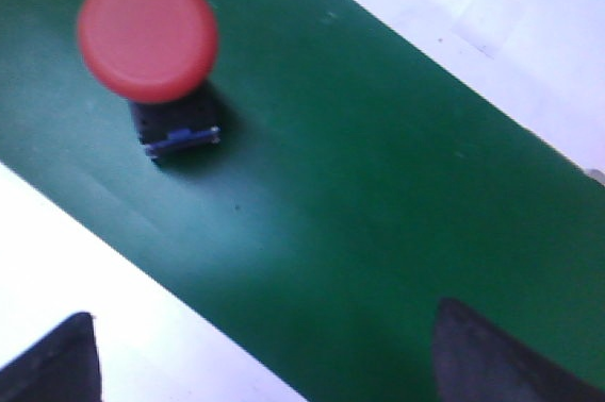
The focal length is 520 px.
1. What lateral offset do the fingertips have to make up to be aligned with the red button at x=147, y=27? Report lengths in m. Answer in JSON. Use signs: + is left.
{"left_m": 0.032}
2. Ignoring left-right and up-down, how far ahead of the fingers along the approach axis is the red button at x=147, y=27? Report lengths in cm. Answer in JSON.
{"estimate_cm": 4.8}
